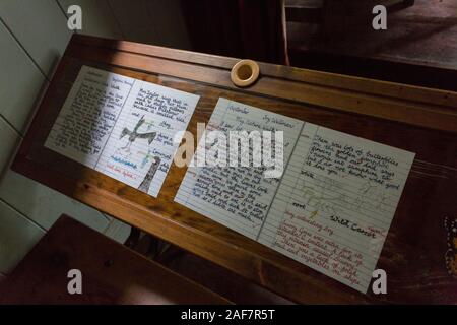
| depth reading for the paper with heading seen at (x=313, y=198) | 67 centimeters |
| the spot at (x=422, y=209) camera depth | 61 centimeters |
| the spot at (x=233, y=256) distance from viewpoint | 69 centimeters |
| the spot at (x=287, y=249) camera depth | 66 centimeters |
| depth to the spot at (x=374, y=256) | 62 centimeters |
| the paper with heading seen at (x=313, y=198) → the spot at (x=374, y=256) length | 13 centimeters |
